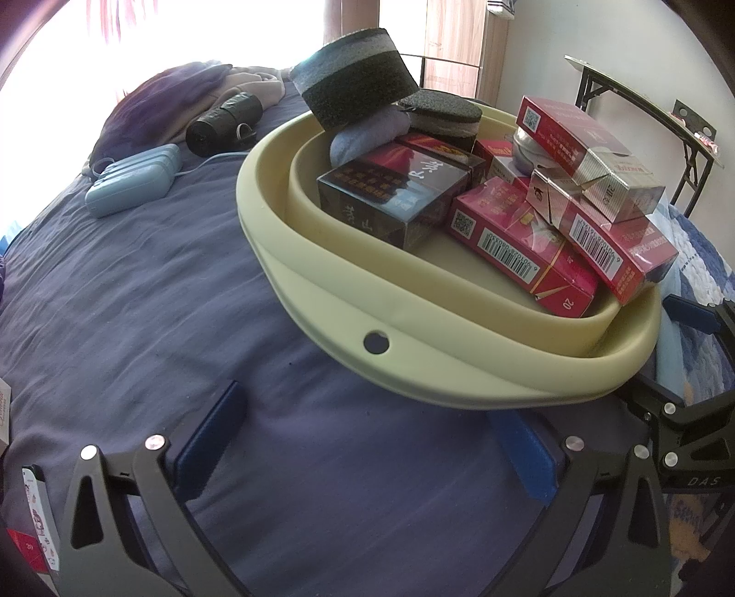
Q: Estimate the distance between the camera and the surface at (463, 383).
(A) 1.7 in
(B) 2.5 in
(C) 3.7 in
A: (B) 2.5 in
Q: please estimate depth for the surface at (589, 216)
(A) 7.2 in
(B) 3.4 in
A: (B) 3.4 in
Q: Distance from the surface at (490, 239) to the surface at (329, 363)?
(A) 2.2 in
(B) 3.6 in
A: (B) 3.6 in
